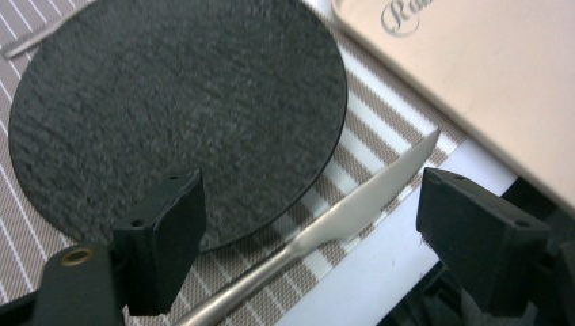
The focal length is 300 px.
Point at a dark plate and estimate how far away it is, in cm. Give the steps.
Position in the image: (170, 86)
Opposite edges: (10, 124), (342, 124)
Size in the image = 342 − 10 = 332 px
Real size ≈ 20.5 cm
Distance from the camera = focal length × real size ÷ size in the image = 300 × 20.5 ÷ 332 = 18.5 cm
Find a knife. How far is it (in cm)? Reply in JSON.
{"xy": [355, 211], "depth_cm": 17.6}
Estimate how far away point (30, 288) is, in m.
0.163
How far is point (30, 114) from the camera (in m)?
0.185
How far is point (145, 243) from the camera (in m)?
0.061
